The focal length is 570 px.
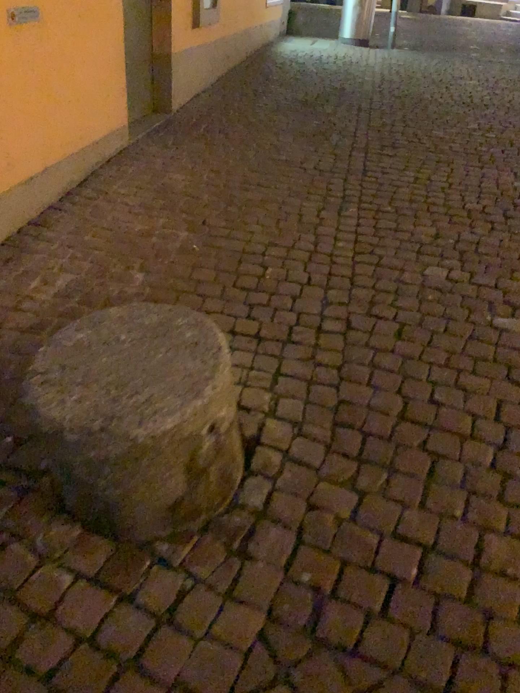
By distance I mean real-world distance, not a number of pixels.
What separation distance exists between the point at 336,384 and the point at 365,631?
2.78ft

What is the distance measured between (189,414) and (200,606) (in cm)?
44

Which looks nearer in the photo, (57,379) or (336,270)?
(57,379)

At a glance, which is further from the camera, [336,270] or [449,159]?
[449,159]

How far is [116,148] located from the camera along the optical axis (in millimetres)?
3654

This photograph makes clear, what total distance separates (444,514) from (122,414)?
89cm

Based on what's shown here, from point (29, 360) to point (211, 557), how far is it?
93cm

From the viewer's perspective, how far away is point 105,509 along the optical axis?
4.35ft

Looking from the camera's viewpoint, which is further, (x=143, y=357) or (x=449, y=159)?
(x=449, y=159)

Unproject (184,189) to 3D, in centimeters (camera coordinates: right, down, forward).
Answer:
(-42, -84, 324)

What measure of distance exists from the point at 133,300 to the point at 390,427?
1092 mm

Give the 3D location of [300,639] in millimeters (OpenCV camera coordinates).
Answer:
(89, 643, 1232)

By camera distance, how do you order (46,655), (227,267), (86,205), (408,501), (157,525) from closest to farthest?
(46,655)
(157,525)
(408,501)
(227,267)
(86,205)

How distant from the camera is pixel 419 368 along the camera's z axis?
2.03 meters

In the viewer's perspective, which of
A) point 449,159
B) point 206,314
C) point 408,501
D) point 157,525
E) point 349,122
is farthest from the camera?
point 349,122

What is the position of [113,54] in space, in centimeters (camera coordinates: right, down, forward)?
(-87, -170, 343)

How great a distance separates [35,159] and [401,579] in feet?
7.94

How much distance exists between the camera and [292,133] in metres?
4.54

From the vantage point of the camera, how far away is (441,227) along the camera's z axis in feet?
10.1

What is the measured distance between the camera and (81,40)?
298cm

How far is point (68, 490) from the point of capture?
4.54 feet

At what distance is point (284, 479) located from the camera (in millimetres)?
1591

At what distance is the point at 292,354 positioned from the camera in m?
2.06
